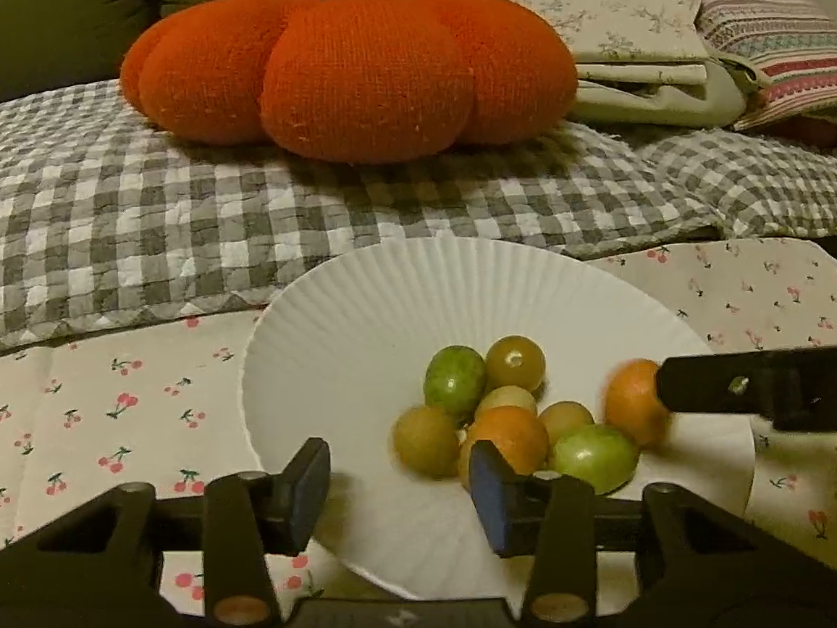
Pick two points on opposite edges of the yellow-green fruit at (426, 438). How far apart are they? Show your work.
Real size ≈ 2.7 cm
Opposite edges: (426, 405), (426, 476)
Size in pixels = 476 - 405 = 71 px
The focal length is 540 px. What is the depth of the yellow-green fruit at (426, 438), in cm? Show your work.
Depth = focal length * real size / size in pixels = 540 * 2.7 / 71 = 20.5 cm
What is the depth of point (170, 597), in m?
0.17
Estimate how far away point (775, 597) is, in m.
0.05
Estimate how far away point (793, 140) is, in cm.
53.5
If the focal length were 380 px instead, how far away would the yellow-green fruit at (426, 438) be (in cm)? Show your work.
Depth = focal length * real size / size in pixels = 380 * 2.7 / 71 = 14.5 cm
